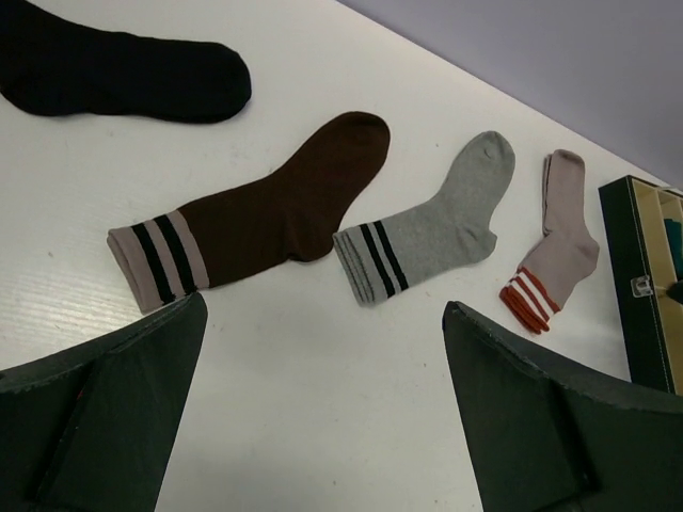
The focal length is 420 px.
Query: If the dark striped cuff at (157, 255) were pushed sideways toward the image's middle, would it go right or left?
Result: right
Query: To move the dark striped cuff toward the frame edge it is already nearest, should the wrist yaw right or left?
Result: right
